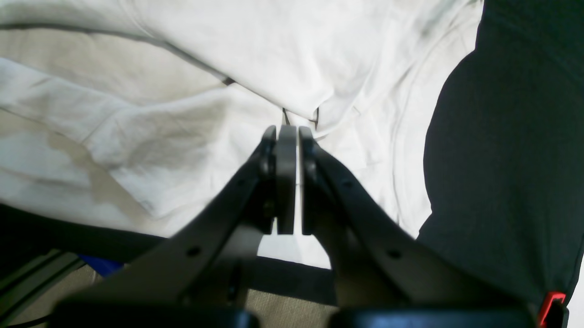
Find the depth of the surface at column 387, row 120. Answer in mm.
It's 206 millimeters away.

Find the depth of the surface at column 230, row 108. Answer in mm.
It's 179 millimeters away.

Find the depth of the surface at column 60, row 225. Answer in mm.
It's 183 millimeters away.

